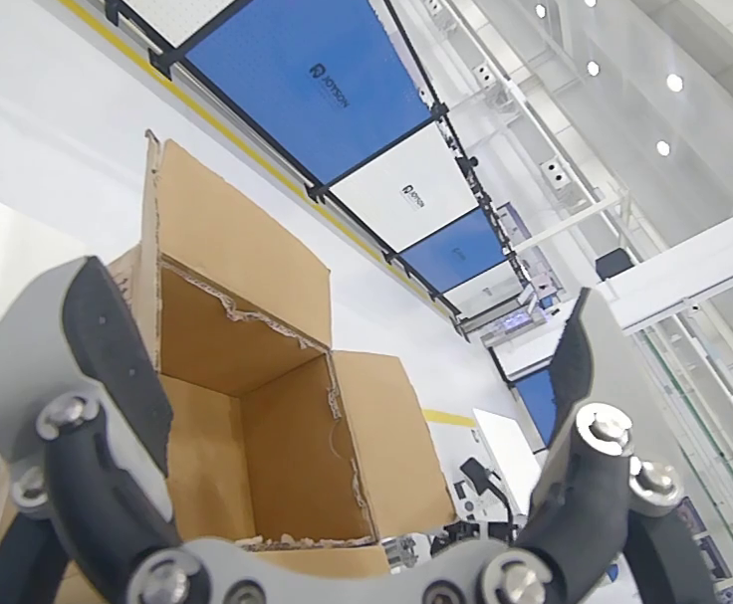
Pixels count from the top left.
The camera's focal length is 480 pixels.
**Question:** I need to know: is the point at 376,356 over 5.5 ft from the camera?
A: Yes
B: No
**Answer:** B

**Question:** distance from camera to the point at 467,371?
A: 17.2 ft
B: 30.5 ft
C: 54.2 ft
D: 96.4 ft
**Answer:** A

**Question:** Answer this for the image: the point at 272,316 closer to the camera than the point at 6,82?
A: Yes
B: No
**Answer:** A

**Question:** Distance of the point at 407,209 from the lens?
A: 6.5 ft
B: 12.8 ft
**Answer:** B

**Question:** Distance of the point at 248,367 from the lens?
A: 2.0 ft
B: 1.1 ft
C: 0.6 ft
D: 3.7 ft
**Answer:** A

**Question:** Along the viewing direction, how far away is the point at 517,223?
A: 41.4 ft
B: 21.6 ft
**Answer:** B

